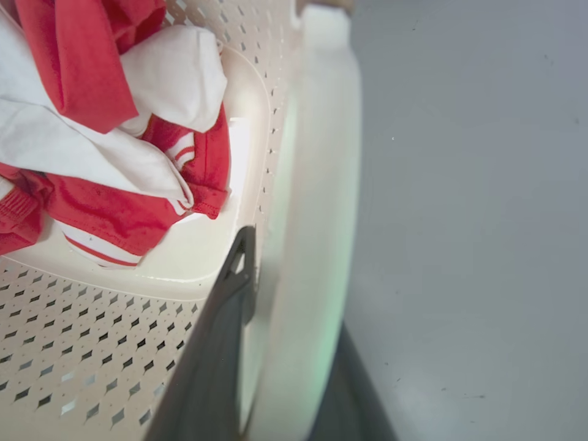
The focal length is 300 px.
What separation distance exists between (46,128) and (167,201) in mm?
80

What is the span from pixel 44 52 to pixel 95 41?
2.4cm

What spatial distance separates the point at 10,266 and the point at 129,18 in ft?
0.657

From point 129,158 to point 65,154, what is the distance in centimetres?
3.2

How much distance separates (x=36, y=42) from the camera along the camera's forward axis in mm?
120

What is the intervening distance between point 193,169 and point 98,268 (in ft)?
0.360

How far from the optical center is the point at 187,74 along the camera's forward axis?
16.6cm

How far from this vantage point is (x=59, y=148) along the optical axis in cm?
14.9

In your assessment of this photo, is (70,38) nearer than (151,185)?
Yes

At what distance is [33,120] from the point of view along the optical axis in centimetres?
14.2

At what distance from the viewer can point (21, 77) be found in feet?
0.433

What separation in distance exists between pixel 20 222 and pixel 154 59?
140 mm

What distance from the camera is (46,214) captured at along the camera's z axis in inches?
7.88

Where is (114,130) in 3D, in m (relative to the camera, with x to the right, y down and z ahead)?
(-0.098, -0.050, 0.156)

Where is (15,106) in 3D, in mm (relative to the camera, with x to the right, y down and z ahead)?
(-144, -59, 139)

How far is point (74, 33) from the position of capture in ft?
0.395

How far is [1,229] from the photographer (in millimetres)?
176

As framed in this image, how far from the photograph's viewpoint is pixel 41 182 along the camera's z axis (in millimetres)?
176

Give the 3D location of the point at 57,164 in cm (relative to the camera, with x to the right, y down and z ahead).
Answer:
(-12.9, -3.1, 15.2)

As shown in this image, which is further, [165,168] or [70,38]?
[165,168]
